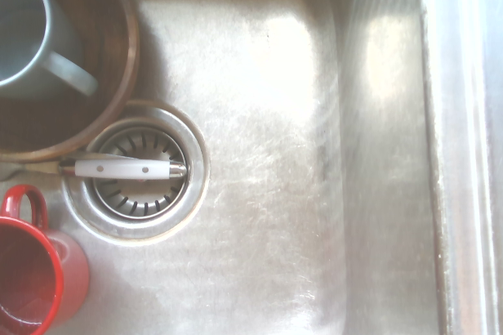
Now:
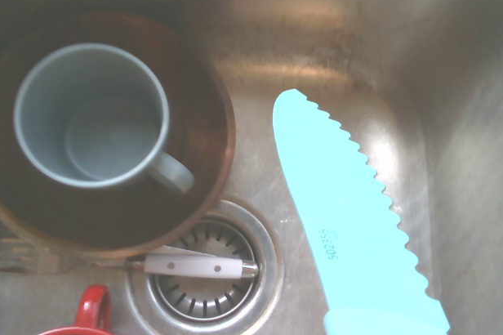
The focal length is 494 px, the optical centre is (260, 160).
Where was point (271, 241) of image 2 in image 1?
[197, 141]
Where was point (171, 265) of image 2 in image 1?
[100, 169]
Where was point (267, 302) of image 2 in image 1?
[195, 198]
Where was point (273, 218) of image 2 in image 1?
[197, 120]
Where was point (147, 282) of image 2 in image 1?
[83, 186]
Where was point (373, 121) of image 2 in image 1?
[291, 14]
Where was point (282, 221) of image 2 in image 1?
[206, 122]
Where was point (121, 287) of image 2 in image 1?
[59, 190]
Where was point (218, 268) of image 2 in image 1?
[146, 169]
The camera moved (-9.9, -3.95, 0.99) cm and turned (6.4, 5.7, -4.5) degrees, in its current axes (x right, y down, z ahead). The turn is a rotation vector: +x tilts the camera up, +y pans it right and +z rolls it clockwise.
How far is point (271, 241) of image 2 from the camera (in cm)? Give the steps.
Same point in image 1: (197, 141)
Lens distortion: small
Corrected for the turn = (197, 141) rotated by (-6.4, -5.7, 4.5) degrees = (146, 189)
Disparity in x = 146 - 271 = -125 px
Pixels from centre = 146 - 260 = -114 px
Depth = (focal length * move right - pixels from centre * move ahead) / disparity = (494 * (-9.9) - (-114) * 0.99) / (-125) = (-4890.6 - (-112.86)) / (-125) = -4777.74 / (-125) = 38.2 cm
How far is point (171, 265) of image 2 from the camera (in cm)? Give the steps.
Same point in image 1: (100, 169)
Lens distortion: small
Corrected for the turn = (100, 169) rotated by (-6.4, -5.7, 4.5) degrees = (40, 211)
Disparity in x = 40 - 171 = -131 px
Pixels from centre = 40 - 260 = -220 px
Depth = (focal length * move right - pixels from centre * move ahead) / disparity = (494 * (-9.9) - (-220) * 0.99) / (-131) = (-4890.6 - (-217.8)) / (-131) = -4672.8 / (-131) = 35.7 cm
